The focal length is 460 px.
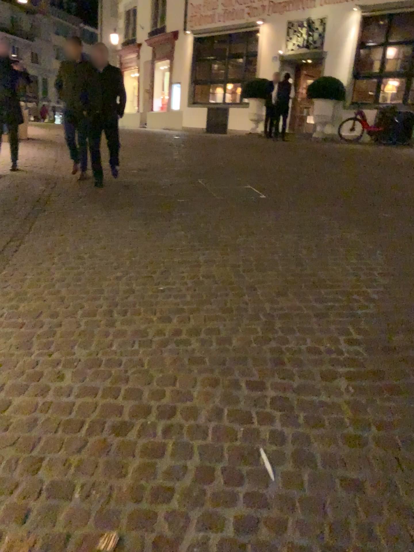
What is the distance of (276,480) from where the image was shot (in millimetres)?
1664

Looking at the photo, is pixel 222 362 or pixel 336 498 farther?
pixel 222 362

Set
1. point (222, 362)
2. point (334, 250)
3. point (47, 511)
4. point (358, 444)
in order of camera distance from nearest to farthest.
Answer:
point (47, 511), point (358, 444), point (222, 362), point (334, 250)

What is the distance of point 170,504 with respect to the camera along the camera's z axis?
61.1 inches

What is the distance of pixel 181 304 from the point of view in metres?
2.97

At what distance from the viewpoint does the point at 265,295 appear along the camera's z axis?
3.13 meters

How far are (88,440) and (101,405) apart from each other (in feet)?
0.70

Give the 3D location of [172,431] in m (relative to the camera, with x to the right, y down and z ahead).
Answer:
(-0.14, 0.67, 1.88)

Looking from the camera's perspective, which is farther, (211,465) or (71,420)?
(71,420)

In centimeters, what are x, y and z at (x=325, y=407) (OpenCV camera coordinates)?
(54, 62, 206)

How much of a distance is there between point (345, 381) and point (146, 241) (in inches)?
92.8

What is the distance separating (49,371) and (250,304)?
1326mm

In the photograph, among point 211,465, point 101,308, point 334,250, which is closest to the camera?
point 211,465

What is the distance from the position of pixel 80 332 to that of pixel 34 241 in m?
1.73

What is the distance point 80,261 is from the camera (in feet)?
11.9

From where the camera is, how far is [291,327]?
2732 millimetres

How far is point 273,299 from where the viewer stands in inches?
121

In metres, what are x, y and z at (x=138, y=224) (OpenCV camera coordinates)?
(-0.68, -0.46, 4.55)

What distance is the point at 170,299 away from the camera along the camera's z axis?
303cm

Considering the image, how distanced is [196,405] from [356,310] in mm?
1412

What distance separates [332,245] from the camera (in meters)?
4.12

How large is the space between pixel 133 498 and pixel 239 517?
14.5 inches
